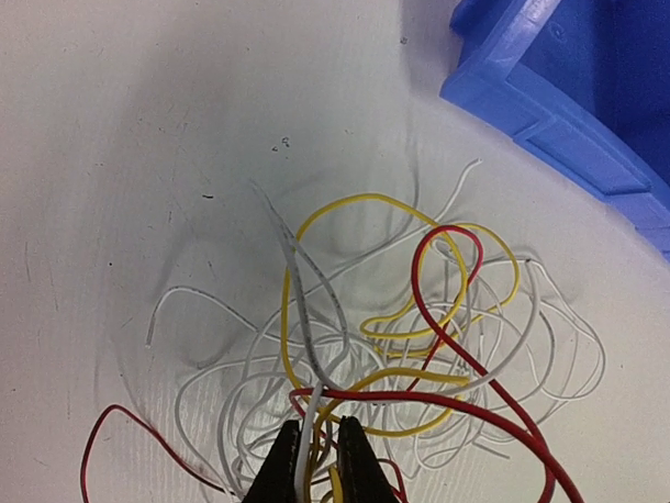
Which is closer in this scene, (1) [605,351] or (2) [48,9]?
(2) [48,9]

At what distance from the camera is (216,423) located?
0.15m

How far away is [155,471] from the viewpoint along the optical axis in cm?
14.2

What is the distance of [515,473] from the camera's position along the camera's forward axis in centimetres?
18.6

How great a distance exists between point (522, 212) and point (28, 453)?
29.0 cm

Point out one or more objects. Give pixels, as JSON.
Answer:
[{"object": "white cable", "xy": [306, 360]}]

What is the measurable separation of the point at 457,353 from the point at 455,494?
91 mm

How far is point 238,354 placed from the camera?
0.15m

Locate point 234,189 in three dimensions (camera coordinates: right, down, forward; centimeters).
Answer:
(-4.2, -2.6, 15.2)

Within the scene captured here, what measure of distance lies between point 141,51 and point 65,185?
0.07 metres

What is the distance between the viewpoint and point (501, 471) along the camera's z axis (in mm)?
184

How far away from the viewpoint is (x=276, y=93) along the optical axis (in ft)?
0.51

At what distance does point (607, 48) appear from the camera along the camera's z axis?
0.661 ft

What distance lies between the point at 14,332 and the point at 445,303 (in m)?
0.21

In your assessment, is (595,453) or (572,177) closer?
(572,177)

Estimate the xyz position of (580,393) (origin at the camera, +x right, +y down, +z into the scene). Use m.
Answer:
(0.161, 0.094, 0.197)

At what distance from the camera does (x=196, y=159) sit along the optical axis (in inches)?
5.82

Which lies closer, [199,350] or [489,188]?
[199,350]
